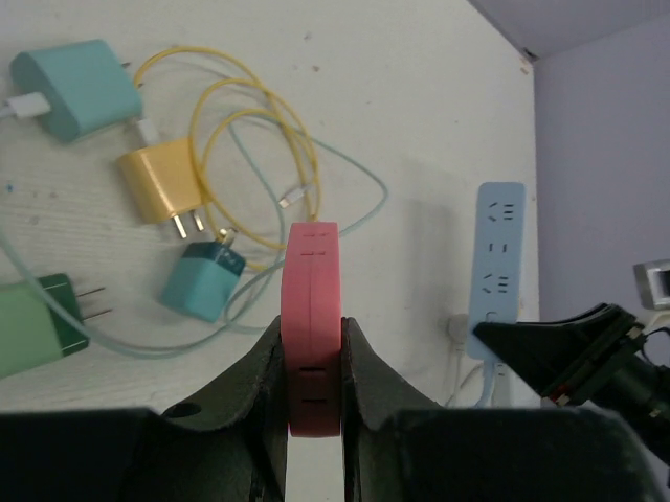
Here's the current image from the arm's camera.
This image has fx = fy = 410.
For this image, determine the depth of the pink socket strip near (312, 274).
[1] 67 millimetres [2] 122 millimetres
[2]
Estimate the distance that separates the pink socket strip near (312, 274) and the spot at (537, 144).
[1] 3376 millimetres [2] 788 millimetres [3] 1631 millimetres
[2]
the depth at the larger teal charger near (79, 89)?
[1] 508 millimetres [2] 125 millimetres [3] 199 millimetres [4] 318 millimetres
[3]
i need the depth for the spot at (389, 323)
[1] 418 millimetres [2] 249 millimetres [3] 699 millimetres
[1]
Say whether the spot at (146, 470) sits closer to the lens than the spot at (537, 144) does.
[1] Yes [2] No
[1]
